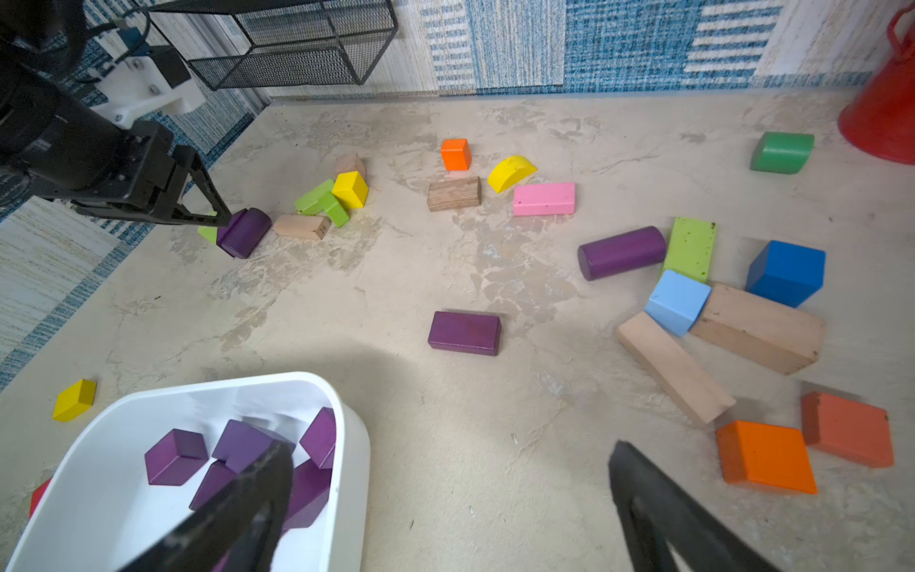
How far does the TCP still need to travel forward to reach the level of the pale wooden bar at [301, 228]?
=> 32.5cm
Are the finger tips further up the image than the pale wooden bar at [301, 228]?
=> no
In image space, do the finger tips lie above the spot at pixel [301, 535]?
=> yes
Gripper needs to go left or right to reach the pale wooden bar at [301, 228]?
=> left
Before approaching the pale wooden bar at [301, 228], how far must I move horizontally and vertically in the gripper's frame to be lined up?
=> 19.1cm left and 3.3cm down
